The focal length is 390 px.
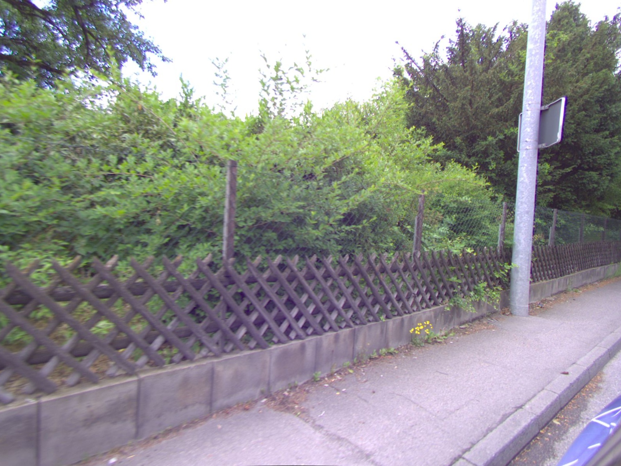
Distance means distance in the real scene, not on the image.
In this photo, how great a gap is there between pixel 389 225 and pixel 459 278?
1.46m

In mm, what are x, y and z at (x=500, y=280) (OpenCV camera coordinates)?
(2931, 704, 6093)

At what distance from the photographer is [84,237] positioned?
3.02 m

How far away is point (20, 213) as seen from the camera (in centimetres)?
267

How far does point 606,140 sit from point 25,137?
11.2 metres

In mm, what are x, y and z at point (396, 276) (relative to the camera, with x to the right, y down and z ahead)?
(1083, 527, 4911)

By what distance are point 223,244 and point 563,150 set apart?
438 inches

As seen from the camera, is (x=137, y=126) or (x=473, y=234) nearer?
(x=137, y=126)

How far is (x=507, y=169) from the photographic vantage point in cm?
807

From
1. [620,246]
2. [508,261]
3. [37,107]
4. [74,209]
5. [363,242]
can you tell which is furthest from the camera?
[620,246]

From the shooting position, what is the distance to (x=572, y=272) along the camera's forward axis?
8807 mm

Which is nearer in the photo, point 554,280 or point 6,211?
point 6,211

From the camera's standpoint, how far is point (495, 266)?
584 centimetres

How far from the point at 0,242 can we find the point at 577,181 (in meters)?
11.4

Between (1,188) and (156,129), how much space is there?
1.63 m

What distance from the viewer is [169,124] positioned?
3.65 m

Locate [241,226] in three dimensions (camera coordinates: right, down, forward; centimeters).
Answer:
(-62, -6, 344)

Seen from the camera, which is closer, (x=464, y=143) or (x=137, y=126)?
(x=137, y=126)

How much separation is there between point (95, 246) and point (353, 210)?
2630 millimetres

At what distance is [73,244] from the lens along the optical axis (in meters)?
3.01

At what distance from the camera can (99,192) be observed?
2808mm

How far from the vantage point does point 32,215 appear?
3221mm

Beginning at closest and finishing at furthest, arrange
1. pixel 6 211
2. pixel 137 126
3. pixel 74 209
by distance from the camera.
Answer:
pixel 6 211 → pixel 74 209 → pixel 137 126
